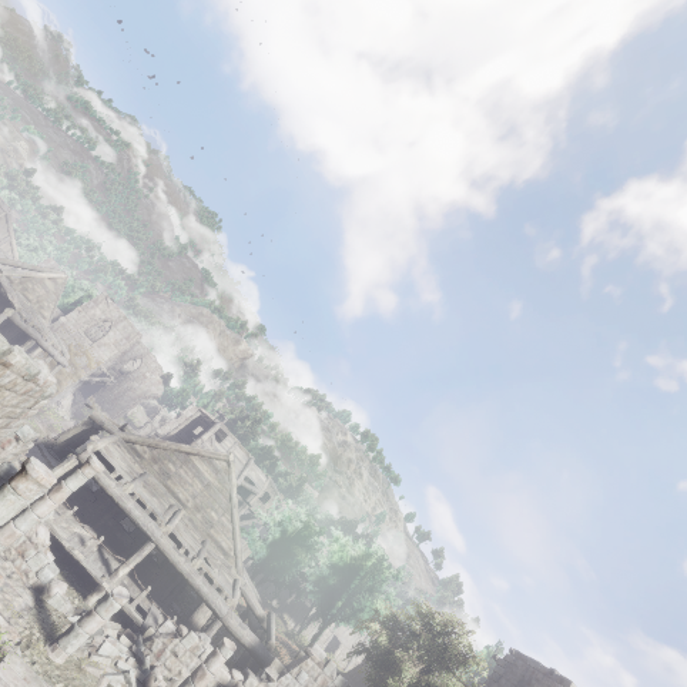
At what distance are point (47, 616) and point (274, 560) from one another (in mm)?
19305

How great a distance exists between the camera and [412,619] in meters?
19.7

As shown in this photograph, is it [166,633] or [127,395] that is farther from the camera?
[127,395]

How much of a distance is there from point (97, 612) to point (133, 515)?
5.26 meters

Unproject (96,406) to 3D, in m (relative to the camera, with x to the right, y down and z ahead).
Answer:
(-13.93, 3.58, 25.77)

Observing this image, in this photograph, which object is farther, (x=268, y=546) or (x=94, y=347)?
(x=94, y=347)

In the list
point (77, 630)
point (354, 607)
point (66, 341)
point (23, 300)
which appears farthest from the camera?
point (66, 341)

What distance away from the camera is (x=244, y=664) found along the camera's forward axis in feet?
66.5

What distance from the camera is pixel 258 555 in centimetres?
3139

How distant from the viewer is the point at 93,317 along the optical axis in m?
47.6

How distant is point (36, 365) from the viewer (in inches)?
442

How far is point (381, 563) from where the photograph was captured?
30.2 meters

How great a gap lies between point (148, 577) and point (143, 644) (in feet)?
15.0

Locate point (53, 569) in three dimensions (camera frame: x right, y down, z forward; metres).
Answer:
(-9.70, 7.55, 15.37)

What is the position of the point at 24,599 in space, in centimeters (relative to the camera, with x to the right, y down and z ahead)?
(-967, 776, 1397)

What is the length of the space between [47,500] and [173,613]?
32.6 ft

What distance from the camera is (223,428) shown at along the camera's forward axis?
43599mm

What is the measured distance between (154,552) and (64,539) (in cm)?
1754

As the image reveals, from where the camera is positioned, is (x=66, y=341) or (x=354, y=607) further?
(x=66, y=341)

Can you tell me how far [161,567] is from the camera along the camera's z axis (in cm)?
2005

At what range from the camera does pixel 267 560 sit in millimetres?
31867

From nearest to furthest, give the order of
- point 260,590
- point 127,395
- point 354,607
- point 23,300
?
point 354,607
point 23,300
point 260,590
point 127,395

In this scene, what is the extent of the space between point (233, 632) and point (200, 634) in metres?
2.50
